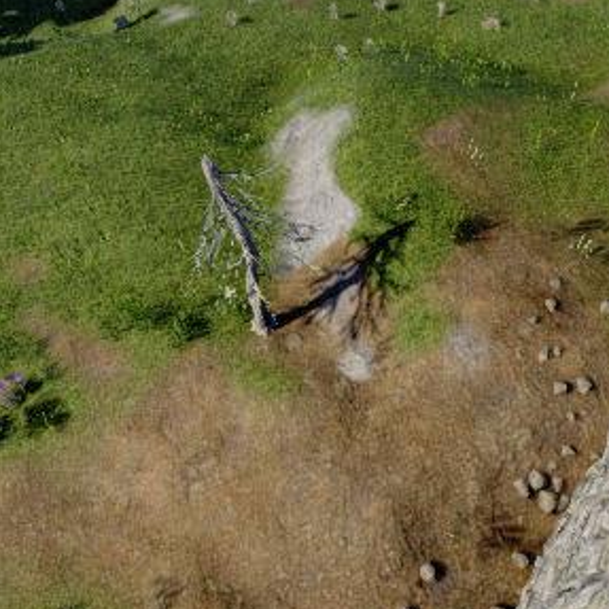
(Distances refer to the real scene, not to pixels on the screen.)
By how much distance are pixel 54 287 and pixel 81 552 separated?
6564 millimetres

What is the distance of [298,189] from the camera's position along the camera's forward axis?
58.1 ft

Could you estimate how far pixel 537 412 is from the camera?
40.3 feet

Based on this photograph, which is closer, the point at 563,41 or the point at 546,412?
the point at 546,412

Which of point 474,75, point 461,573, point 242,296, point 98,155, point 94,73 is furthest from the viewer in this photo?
point 94,73

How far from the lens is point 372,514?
12.4 metres

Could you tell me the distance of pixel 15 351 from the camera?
16870 millimetres

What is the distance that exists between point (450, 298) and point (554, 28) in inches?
552

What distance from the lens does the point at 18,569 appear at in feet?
45.5

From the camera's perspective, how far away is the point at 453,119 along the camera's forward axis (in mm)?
16616

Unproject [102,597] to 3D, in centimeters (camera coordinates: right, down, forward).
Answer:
(-329, 470, 1316)

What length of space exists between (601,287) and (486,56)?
1184 centimetres

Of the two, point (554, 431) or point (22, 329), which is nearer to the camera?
point (554, 431)

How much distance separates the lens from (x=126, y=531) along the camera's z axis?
1379 cm

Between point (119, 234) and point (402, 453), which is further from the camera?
point (119, 234)

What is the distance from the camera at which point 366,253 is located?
1479cm

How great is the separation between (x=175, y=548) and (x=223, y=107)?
13755 mm

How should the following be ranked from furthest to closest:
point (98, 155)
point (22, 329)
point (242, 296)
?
point (98, 155) > point (22, 329) > point (242, 296)

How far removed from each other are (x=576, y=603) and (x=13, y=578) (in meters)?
9.98

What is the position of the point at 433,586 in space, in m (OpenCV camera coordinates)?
(2.16, 4.36, 11.96)

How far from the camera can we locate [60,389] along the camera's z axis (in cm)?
1589

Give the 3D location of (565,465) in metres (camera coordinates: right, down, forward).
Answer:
(4.51, 2.64, 12.03)

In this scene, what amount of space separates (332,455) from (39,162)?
43.8 feet
